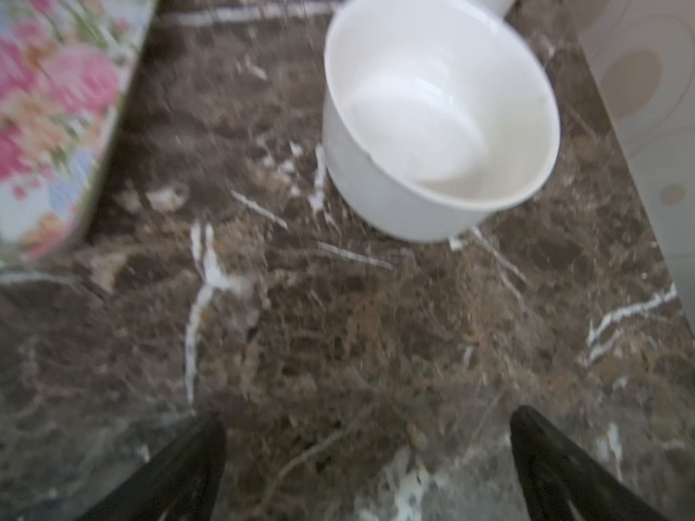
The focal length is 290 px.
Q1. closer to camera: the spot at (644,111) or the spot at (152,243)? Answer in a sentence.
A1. The spot at (152,243) is nearer the lens.

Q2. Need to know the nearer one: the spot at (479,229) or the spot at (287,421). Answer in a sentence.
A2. Pretty sure it's the spot at (287,421).

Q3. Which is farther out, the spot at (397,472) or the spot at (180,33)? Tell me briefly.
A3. The spot at (180,33), by depth.

